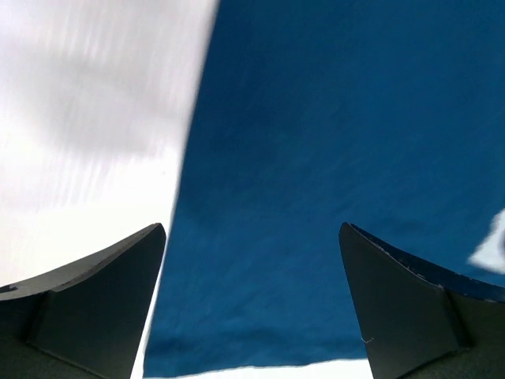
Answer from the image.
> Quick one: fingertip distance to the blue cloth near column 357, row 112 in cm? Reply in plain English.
approx 10.5cm
